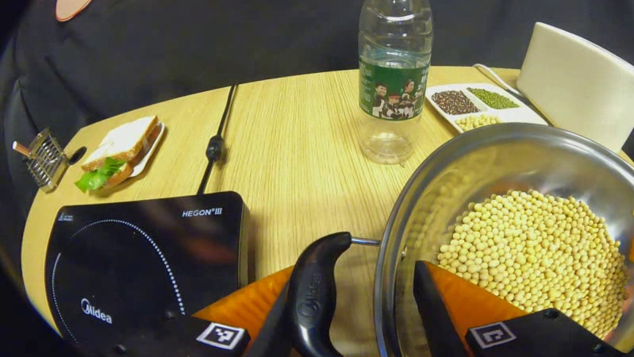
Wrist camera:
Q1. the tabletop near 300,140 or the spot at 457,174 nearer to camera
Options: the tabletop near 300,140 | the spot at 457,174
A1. the spot at 457,174

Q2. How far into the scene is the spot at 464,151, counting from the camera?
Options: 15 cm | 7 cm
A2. 15 cm

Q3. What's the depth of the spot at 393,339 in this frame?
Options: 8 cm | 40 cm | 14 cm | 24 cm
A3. 8 cm

